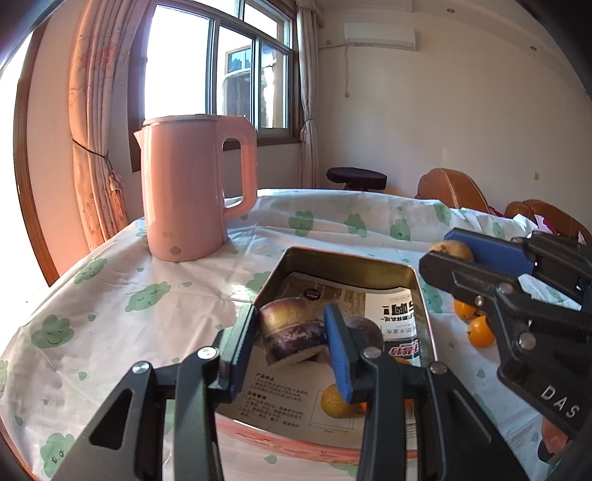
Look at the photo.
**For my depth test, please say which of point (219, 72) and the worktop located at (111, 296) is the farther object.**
Point (219, 72) is further away.

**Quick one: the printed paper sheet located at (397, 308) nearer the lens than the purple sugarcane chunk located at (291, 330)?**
no

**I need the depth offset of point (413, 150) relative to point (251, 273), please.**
Close to 170 cm.

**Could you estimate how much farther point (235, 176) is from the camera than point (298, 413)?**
132 cm farther.

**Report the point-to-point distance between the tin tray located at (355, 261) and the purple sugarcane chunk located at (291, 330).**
Straight line: 17 cm.

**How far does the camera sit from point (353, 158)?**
Around 230 cm.

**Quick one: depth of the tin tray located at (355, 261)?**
I'd say 25 cm.

